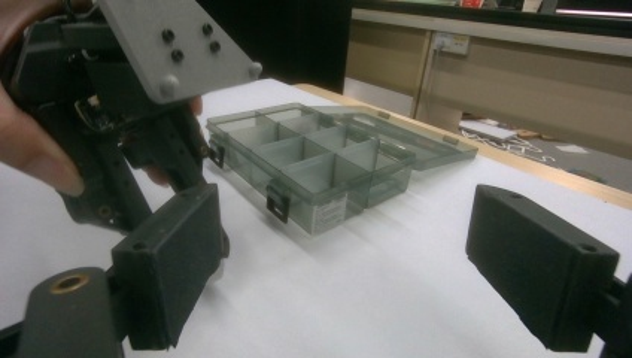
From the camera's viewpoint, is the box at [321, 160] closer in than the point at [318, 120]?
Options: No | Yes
Yes
